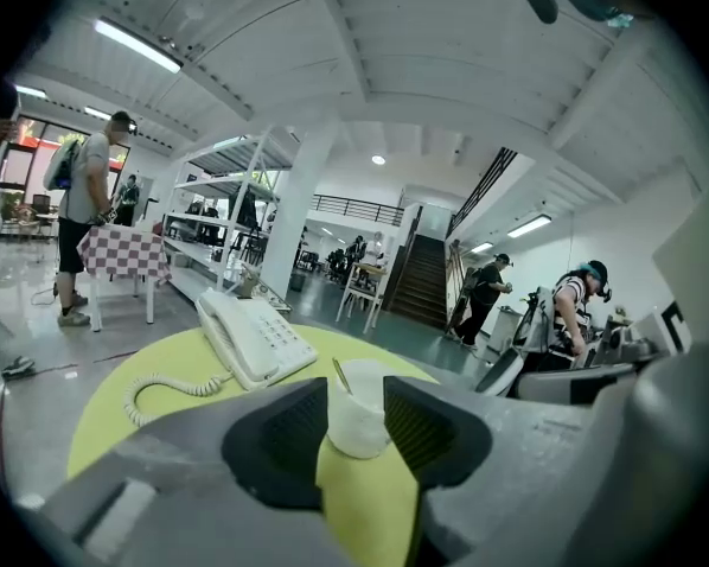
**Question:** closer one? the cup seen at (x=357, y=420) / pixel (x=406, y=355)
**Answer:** the cup seen at (x=357, y=420)

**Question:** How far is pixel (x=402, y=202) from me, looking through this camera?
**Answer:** 5.63 meters

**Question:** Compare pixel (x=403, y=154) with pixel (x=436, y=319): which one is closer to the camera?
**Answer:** pixel (x=436, y=319)

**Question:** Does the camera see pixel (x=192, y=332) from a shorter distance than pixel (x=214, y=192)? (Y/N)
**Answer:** Y

